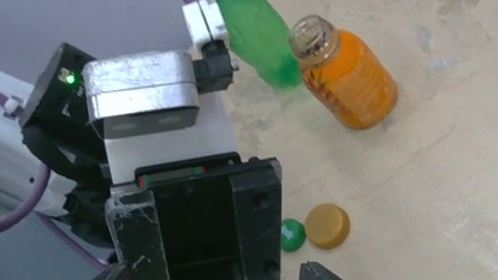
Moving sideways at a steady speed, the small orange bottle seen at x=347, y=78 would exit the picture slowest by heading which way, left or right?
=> Left
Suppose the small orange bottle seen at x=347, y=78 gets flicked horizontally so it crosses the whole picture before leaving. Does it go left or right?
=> Left
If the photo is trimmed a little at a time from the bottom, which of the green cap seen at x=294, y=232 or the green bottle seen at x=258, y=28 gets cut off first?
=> The green cap
